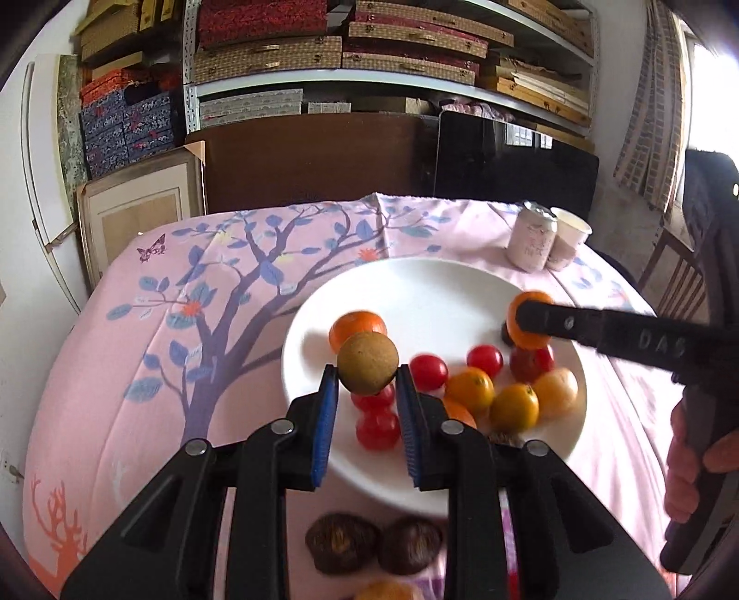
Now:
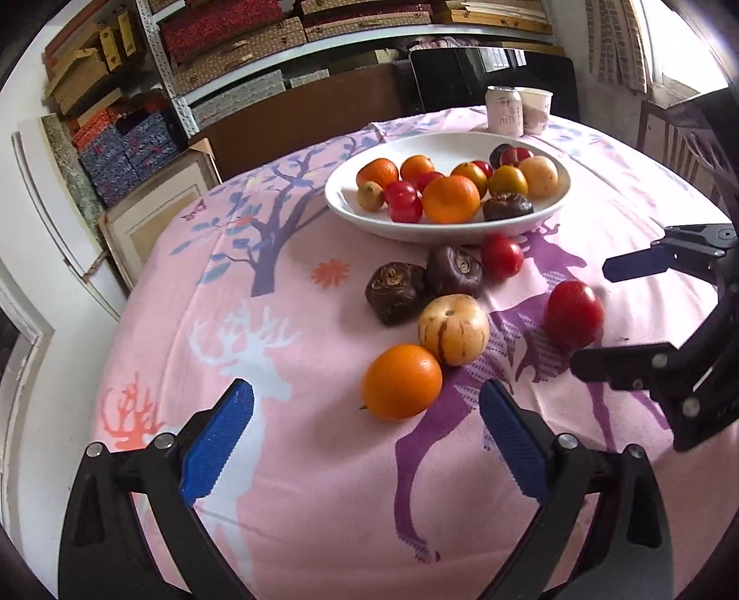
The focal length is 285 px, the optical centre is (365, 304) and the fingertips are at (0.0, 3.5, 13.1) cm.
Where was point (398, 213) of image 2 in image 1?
[368, 440]
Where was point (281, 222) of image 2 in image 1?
[229, 343]
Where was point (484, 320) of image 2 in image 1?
out of view
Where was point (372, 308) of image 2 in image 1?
[311, 553]
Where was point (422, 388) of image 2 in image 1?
out of view
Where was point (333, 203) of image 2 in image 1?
[286, 371]
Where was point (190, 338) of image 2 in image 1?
[113, 481]
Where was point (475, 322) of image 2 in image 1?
out of view
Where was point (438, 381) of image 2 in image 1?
out of view
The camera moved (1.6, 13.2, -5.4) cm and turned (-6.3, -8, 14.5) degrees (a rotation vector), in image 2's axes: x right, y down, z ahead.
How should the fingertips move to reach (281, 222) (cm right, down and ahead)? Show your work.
In image 1: (229, 343)
Lens distortion: too large to triangulate
Estimated depth ≈ 31.5 cm
Right of the camera ≈ -9.9 cm
Down from the camera ≈ -9.6 cm
From the fingertips = (right, down, depth) − fingertips = (-9.9, -9.6, 31.5) − (0.0, 3.5, 13.1) = (-9.9, -13.1, 18.4) cm
Between the fingers? no
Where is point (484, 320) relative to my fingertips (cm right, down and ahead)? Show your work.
In image 1: out of view, so can't triangulate
Estimated depth ≈ 13.5 cm
Right of the camera ≈ 6.0 cm
Down from the camera ≈ 0.8 cm
From the fingertips = (right, down, depth) − fingertips = (6.0, 0.8, 13.5) − (0.0, 3.5, 13.1) = (6.0, -2.7, 0.4) cm
Between the fingers? no
